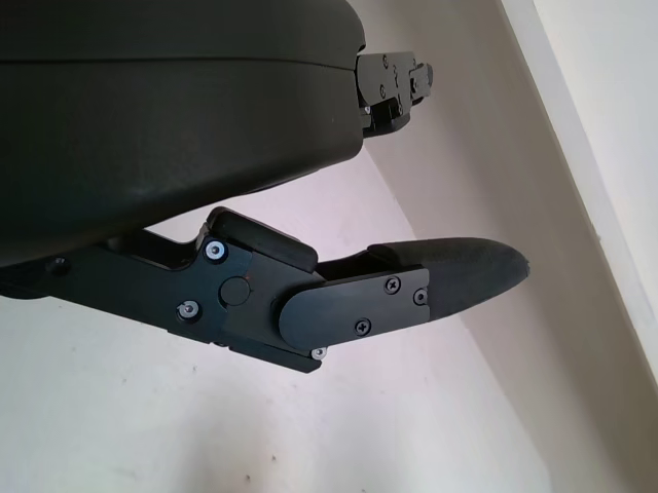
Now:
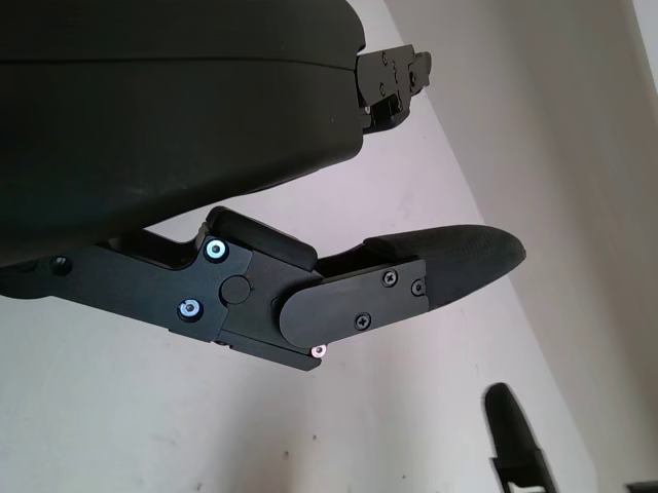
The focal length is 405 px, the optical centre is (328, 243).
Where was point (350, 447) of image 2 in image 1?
[309, 465]
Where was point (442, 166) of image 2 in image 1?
[377, 193]
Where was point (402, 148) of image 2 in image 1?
[338, 178]
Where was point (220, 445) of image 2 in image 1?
[181, 474]
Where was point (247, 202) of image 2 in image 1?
hidden
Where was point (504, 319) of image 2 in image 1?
[446, 331]
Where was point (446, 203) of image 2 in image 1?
[383, 227]
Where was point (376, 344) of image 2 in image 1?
[327, 364]
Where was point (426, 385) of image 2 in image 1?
[377, 399]
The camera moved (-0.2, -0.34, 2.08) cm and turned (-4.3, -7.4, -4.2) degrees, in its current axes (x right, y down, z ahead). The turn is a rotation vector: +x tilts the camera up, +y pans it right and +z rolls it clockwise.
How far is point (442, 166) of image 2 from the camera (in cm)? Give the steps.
In image 1: (377, 193)
Lens distortion: small
Without the rotation = (377, 193) rotated by (4.3, 7.4, 4.2) degrees = (437, 166)
Disparity in x = 437 - 442 = -5 px, too small to triangulate
Depth by eye ~ 51.1 cm
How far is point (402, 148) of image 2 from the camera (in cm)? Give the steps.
In image 1: (338, 178)
Lens distortion: small
Without the rotation = (338, 178) rotated by (4.3, 7.4, 4.2) degrees = (397, 148)
Disparity in x = 397 - 402 = -5 px, too small to triangulate
Depth by eye ~ 43.7 cm
